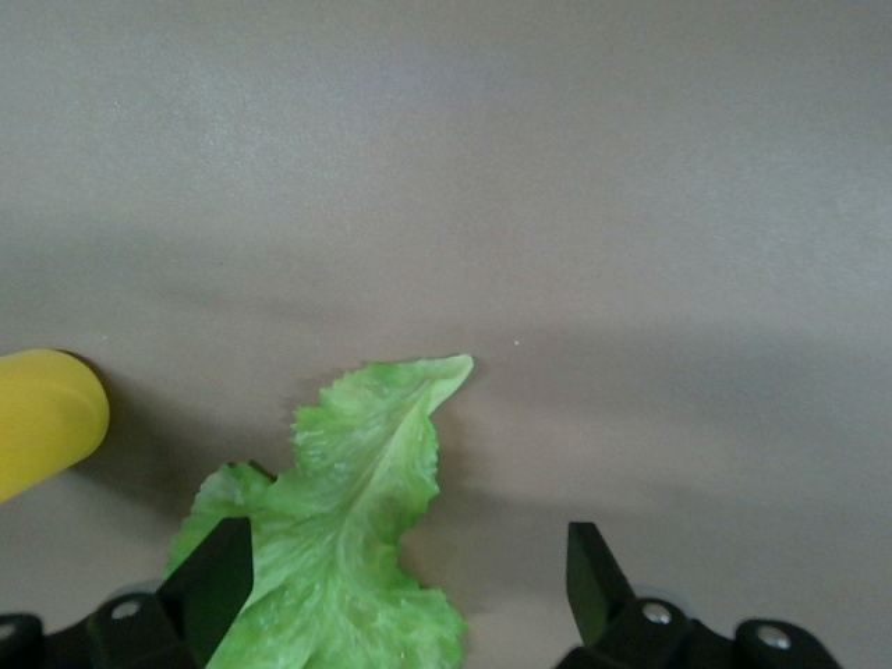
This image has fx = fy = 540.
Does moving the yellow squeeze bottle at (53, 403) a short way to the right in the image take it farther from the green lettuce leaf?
No
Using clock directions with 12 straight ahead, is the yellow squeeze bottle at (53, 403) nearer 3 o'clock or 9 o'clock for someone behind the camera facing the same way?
9 o'clock
